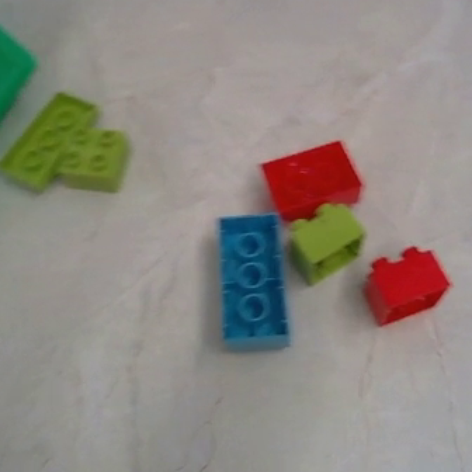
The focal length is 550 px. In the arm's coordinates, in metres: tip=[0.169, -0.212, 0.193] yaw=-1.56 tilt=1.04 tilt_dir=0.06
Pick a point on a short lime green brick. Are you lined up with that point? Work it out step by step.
Short lime green brick: pixel (326, 239)
Going straight down, the gripper lands at: (276, 465)
Offset right in the image ≈ 0.029 m
Offset up in the image ≈ 0.093 m
Image right, in the arm's axes = (cos(yaw), sin(yaw)) = (cos(-1.56), sin(-1.56)) = (0.011, -1.000)
Image up, in the arm's axes = (-sin(yaw), cos(yaw)) = (1.000, 0.011)
Move = offset right * image right + offset up * image up = 0.029 * (0.011, -1.000) + 0.093 * (1.000, 0.011) = (0.093, -0.028) m
Goal = tip + move = (0.169, -0.212) + (0.093, -0.028) = (0.262, -0.240) m
Distance to move = sqrt(0.093^2 + (-0.028)^2) = 0.097 m
Lined up (within 0.02 m)? 0.097 >= 0.02, so no
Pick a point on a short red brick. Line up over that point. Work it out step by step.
Short red brick: pixel (406, 285)
Going straight down, the gripper lands at: (276, 465)
Offset right in the image ≈ 0.063 m
Offset up in the image ≈ 0.068 m
Image right, in the arm's axes = (cos(yaw), sin(yaw)) = (cos(-1.56), sin(-1.56)) = (0.011, -1.000)
Image up, in the arm's axes = (-sin(yaw), cos(yaw)) = (1.000, 0.011)
Move = offset right * image right + offset up * image up = 0.063 * (0.011, -1.000) + 0.068 * (1.000, 0.011) = (0.069, -0.062) m
Goal = tip + move = (0.169, -0.212) + (0.069, -0.062) = (0.238, -0.274) m
Distance to move = sqrt(0.069^2 + (-0.062)^2) = 0.093 m
Lined up to begin with (within 0.02 m)? 0.093 >= 0.02, so no
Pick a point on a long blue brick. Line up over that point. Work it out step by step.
Long blue brick: pixel (256, 283)
Going straight down, the gripper lands at: (276, 465)
Offset right in the image ≈ -0.006 m
Offset up in the image ≈ 0.079 m
Image right, in the arm's axes = (cos(yaw), sin(yaw)) = (cos(-1.56), sin(-1.56)) = (0.011, -1.000)
Image up, in the arm's axes = (-sin(yaw), cos(yaw)) = (1.000, 0.011)
Move = offset right * image right + offset up * image up = -0.006 * (0.011, -1.000) + 0.079 * (1.000, 0.011) = (0.079, 0.007) m
Goal = tip + move = (0.169, -0.212) + (0.079, 0.007) = (0.248, -0.205) m
Distance to move = sqrt(0.079^2 + 0.007^2) = 0.079 m
Lined up to begin with (within 0.02 m)? 0.079 >= 0.02, so no
